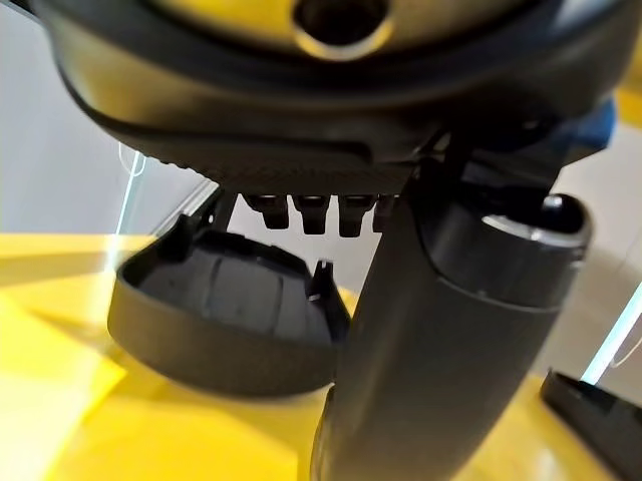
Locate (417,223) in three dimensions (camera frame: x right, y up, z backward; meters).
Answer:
(0.015, 0.005, -0.054)

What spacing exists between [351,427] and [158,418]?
9.3 cm

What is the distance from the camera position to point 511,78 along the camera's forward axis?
0.042m

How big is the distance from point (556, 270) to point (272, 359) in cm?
13.9

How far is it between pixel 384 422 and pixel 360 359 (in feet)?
0.045

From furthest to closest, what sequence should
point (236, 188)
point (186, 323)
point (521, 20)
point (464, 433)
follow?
point (186, 323)
point (236, 188)
point (464, 433)
point (521, 20)

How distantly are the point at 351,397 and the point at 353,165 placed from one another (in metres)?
0.051

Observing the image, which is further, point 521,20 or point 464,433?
point 464,433

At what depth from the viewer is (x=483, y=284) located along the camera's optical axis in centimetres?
5.1

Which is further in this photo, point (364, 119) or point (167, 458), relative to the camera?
point (167, 458)

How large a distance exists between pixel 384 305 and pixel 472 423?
30 mm

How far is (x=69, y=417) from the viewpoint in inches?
4.17

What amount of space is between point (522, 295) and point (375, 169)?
3.6 cm

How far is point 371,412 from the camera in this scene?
0.212 feet

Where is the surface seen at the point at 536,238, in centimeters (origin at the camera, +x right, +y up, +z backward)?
(3.1, 0.2, -4.7)

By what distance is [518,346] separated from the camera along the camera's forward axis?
55 mm

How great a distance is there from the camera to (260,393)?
0.155 metres

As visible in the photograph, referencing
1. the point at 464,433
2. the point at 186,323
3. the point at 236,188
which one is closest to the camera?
the point at 464,433

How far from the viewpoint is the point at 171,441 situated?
0.113 m

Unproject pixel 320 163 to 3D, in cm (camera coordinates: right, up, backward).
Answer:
(-0.3, 1.8, -6.1)

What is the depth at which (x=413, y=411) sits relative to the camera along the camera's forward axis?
0.201ft

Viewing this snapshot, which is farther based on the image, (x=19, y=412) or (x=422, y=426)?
(x=19, y=412)

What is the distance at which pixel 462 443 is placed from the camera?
0.207 feet
